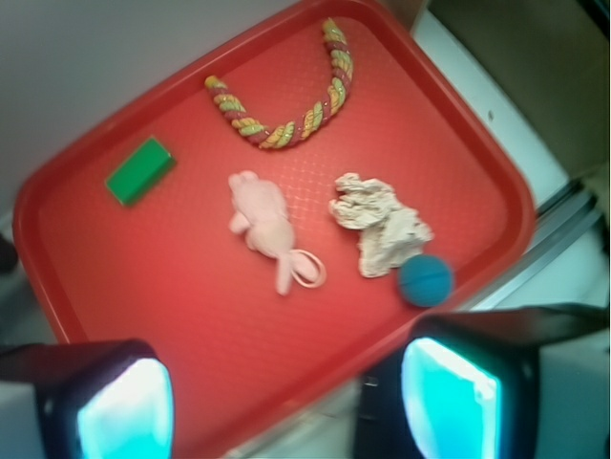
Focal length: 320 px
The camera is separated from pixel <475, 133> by 262 mm.
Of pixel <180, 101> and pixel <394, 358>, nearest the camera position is pixel <394, 358>.
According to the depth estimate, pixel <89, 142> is 279 mm from the camera.
